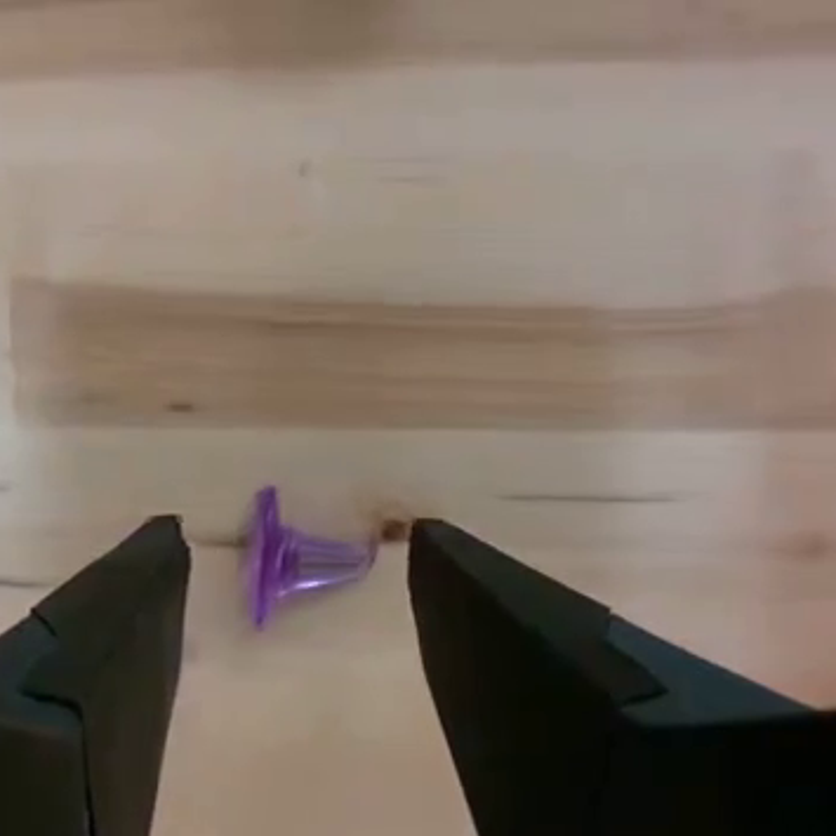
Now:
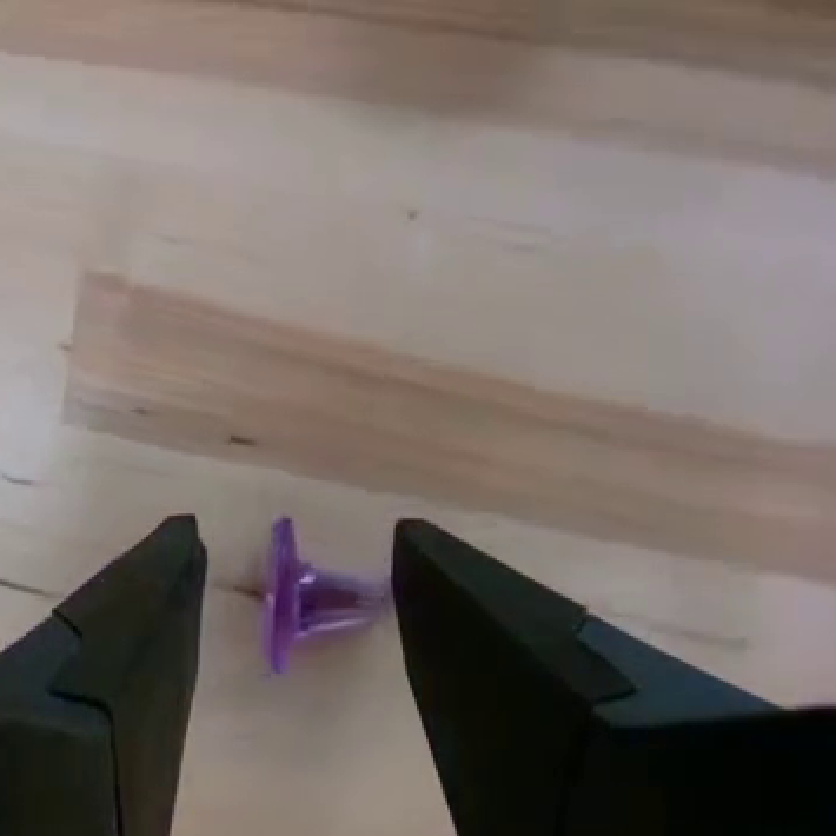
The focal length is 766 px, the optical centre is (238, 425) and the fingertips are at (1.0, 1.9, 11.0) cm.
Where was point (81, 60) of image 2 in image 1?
out of view
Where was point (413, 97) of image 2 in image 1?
[287, 55]
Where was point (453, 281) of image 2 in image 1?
[353, 222]
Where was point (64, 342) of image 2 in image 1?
[6, 349]
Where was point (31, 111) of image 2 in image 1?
out of view
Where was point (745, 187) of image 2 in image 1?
[603, 83]
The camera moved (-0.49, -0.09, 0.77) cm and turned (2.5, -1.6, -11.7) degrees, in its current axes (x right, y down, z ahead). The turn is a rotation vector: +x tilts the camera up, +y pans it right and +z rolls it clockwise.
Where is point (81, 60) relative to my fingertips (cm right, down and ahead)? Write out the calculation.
Match in image 1: out of view, so can't triangulate
Estimated depth ≈ 11.5 cm
Right of the camera = (x − centre x) × depth / focal length = (81 − 238) × 11.5 / 766 = -2.4 cm
Down from the camera = (y − centre y) × depth / focal length = (60 − 425) × 11.5 / 766 = -5.5 cm
Offset = (right, down, depth) − fingertips = (-2.4, -5.5, 11.5) − (1.0, 1.9, 11.0) = (-3.4, -7.4, 0.5) cm
Would closing now pinch that exact spot? no
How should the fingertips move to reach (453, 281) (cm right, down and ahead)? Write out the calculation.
Match in image 1: (353, 222)
Lens distortion: small
Corrected for the turn = (353, 222) rotated by (-2.5, 1.6, 11.7) degrees = (409, 286)
Shift in x = 409 − 453 = -44 px
Pixels from centre = 409 − 238 = 171 px
Depth = (focal length × move right − pixels from centre × move ahead) / shift = (766 × (-0.49) − 171 × 0.77) / (-44) = (-375.34 − 131.67) / (-44) = -507.01 / (-44) = 11.5 cm
Right of the camera = (x − centre x) × depth / focal length = (453 − 238) × 11.5 / 766 = 3.2 cm
Down from the camera = (y − centre y) × depth / focal length = (281 − 425) × 11.5 / 766 = -2.2 cm
Offset = (right, down, depth) − fingertips = (3.2, -2.2, 11.5) − (1.0, 1.9, 11.0) = (2.2, -4.1, 0.5) cm
Would closing now pinch that exact spot? no
